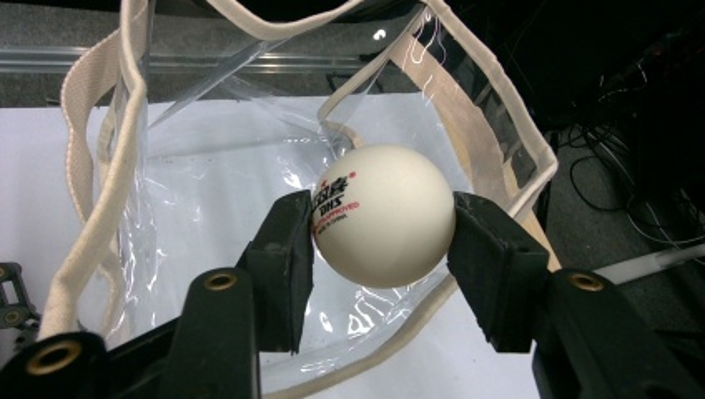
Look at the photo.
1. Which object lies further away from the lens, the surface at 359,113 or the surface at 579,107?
the surface at 579,107
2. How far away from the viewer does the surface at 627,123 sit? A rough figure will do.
1663 mm
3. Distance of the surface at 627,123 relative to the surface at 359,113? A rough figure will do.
1793 mm
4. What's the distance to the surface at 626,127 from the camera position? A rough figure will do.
1662 mm
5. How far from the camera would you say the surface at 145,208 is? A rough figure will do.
307 mm
